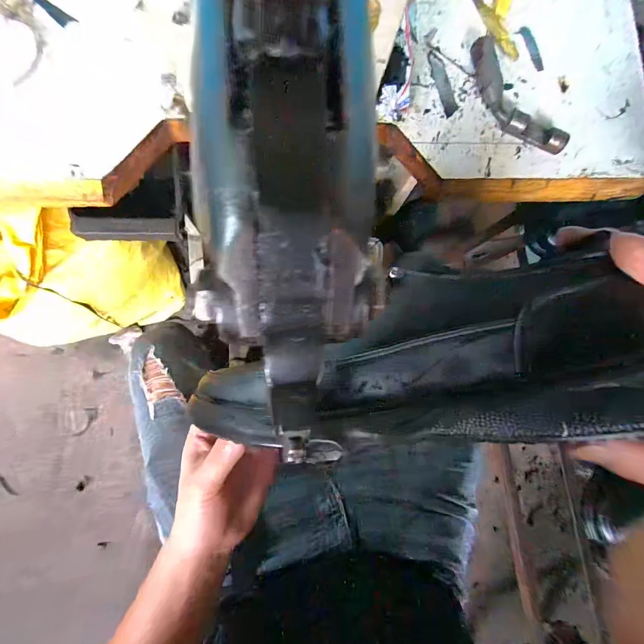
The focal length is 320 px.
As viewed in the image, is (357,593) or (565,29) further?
(565,29)

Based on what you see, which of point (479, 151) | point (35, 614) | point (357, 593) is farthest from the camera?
point (35, 614)

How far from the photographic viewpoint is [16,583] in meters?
0.935

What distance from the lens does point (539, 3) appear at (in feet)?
1.341

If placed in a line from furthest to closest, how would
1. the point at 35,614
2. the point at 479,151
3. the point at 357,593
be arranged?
the point at 35,614, the point at 479,151, the point at 357,593

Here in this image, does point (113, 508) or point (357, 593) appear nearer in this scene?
point (357, 593)

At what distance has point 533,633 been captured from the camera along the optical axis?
0.298 meters

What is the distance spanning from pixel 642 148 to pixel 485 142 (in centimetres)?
21.5

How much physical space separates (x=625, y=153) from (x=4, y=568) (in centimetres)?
166.1

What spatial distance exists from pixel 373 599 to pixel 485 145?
0.535m

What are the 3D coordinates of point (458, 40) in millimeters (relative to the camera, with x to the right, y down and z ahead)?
(171, -352, 401)

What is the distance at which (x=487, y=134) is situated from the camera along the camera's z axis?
0.393 m

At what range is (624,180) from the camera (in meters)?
0.411

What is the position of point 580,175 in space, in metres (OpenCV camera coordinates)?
(0.322, -0.183, 0.400)

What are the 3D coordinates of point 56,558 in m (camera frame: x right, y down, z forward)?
(-0.827, 0.739, 1.002)

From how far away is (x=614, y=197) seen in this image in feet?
1.394

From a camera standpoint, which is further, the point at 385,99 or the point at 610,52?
the point at 610,52

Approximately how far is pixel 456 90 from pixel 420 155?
0.097 meters

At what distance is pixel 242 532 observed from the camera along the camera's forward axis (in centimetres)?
28.5

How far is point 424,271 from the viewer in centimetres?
19.0

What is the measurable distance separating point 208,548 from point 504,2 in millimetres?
684

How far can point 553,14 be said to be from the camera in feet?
1.359

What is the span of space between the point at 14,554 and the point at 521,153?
1.615 metres
